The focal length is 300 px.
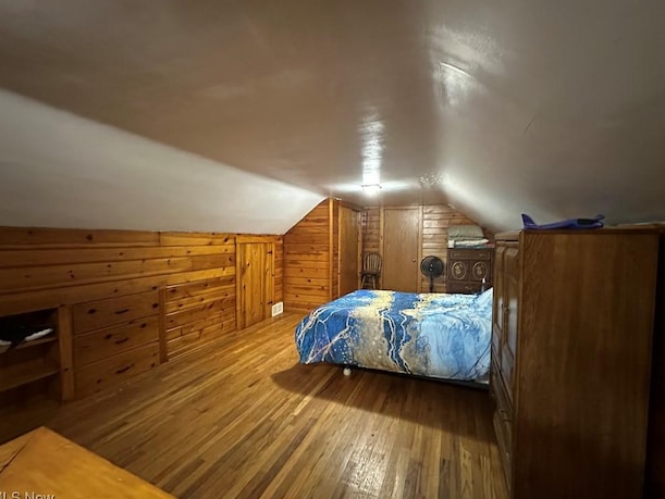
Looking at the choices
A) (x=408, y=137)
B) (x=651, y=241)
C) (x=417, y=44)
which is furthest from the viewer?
(x=408, y=137)

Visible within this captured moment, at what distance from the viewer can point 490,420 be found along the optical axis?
88.6 inches

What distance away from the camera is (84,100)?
4.63 ft

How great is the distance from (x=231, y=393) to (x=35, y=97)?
2.40 metres

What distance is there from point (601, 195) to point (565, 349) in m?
0.86

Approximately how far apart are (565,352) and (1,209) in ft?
11.2

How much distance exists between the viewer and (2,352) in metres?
2.17

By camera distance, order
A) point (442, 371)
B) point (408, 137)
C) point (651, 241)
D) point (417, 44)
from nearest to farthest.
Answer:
point (417, 44), point (651, 241), point (408, 137), point (442, 371)

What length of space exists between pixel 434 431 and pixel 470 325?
886 mm

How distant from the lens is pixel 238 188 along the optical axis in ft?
10.4

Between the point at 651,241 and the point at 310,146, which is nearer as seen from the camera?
the point at 651,241

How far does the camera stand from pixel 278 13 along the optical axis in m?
0.88

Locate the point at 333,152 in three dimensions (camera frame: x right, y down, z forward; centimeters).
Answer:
(1, -77, 235)

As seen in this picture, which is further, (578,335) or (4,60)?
(578,335)

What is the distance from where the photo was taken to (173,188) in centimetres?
261

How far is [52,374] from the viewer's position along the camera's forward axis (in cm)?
242

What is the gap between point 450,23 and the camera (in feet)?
2.84

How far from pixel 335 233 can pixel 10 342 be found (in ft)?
12.9

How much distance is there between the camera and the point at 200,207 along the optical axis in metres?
3.13

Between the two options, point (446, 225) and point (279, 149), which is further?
point (446, 225)

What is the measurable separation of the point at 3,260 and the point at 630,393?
3.79 meters

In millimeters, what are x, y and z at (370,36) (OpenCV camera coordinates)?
(126, -701, 978)

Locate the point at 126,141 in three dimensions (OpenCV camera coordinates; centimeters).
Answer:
(-128, -67, 187)
